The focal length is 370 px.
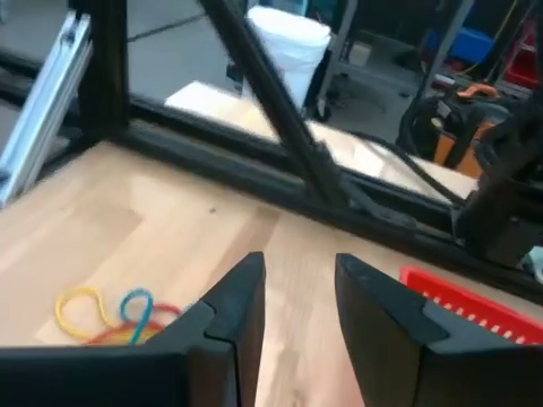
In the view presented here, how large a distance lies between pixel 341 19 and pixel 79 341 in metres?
2.256

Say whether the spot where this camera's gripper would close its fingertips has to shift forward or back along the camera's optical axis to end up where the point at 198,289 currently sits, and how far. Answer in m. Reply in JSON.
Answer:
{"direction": "forward", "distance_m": 0.130}

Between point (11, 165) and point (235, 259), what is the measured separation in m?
0.177

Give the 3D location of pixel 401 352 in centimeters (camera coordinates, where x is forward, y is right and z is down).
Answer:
(6.4, 2.3, 2.6)

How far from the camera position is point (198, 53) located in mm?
2729

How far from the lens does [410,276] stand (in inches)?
8.39

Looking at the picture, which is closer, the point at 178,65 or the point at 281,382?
the point at 281,382

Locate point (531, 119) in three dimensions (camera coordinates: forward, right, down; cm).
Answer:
(24.4, 17.1, -5.6)

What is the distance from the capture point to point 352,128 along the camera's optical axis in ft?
7.864

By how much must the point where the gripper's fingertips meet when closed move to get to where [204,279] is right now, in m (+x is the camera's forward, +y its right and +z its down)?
(0.137, -0.054, 0.033)

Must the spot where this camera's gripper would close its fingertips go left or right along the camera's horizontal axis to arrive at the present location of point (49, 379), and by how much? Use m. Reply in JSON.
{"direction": "left", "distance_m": 0.030}

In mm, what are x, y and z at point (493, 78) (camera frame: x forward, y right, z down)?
(3161, 1904, -1071)

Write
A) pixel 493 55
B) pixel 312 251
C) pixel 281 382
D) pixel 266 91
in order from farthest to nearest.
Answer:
pixel 493 55 → pixel 312 251 → pixel 266 91 → pixel 281 382

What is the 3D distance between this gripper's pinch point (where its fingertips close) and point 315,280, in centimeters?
16.6

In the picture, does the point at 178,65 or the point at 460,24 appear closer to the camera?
the point at 460,24

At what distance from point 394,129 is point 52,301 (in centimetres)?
258.5

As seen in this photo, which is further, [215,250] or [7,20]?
[7,20]

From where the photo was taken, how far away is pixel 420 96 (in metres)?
2.066

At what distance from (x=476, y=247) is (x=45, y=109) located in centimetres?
35.0

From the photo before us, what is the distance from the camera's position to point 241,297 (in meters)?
0.075

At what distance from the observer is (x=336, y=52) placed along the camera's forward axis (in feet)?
7.159

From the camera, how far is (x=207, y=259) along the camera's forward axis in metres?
0.261

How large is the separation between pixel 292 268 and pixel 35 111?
0.735 ft

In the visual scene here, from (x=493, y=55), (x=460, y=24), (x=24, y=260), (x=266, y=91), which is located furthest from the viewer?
(x=493, y=55)

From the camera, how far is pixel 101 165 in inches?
12.33

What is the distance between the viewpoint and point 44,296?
211 millimetres

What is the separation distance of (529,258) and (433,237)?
0.079 meters
